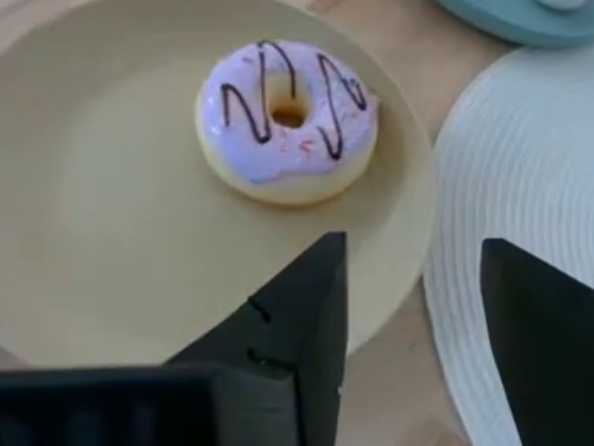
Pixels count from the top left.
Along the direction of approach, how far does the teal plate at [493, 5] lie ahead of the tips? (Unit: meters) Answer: Along the gripper's pointing direction, the teal plate at [493, 5] lies ahead of the fingertips by 0.30 m.
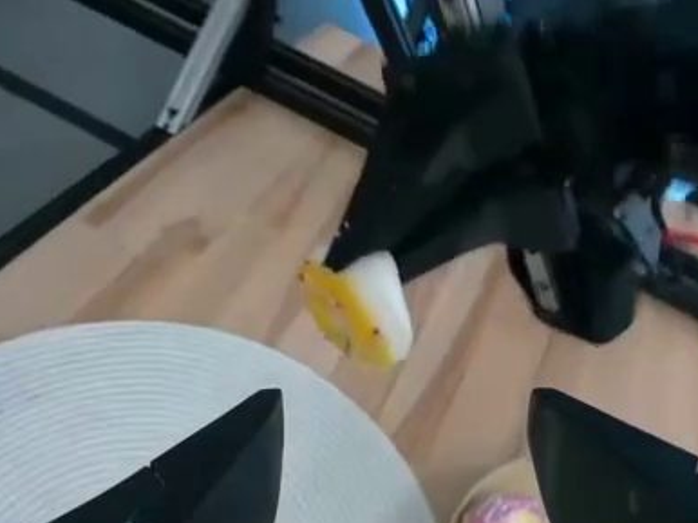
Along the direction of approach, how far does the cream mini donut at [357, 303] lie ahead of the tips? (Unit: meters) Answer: Along the gripper's pointing direction, the cream mini donut at [357, 303] lies ahead of the fingertips by 0.08 m.
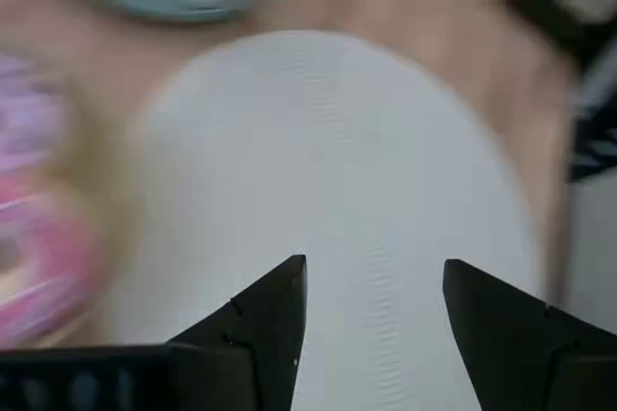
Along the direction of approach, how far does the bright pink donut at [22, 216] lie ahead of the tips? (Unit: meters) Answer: Along the gripper's pointing direction, the bright pink donut at [22, 216] lies ahead of the fingertips by 0.07 m.
